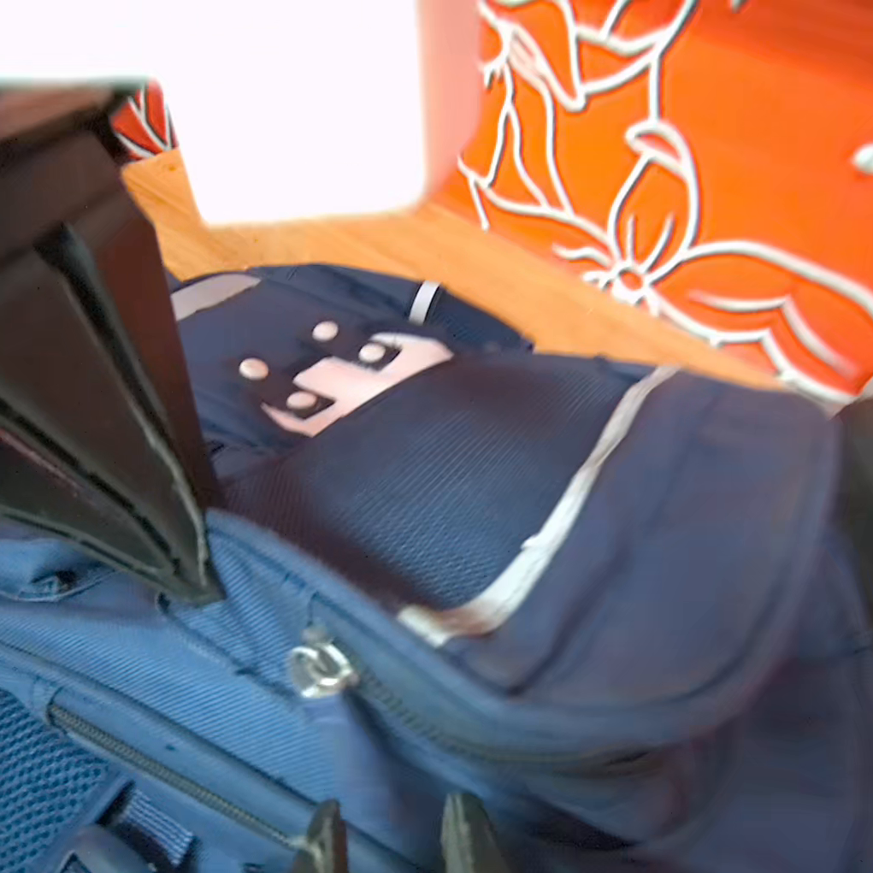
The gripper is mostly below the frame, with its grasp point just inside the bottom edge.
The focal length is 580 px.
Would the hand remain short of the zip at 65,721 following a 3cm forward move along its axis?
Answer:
yep
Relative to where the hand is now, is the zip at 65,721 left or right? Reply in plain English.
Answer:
The zip at 65,721? left.
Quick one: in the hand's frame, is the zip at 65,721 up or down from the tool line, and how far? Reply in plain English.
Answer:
It's 3.3cm down in the gripper's frame.
